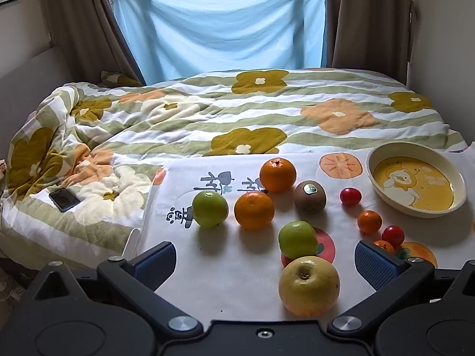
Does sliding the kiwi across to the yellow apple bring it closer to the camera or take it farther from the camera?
Closer.
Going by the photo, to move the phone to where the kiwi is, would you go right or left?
Right.
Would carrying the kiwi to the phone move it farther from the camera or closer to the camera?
Farther.
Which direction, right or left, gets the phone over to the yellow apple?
Right.
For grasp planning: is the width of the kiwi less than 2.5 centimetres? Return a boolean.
False
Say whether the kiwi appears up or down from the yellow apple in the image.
Up.
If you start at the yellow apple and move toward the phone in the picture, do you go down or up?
Up.
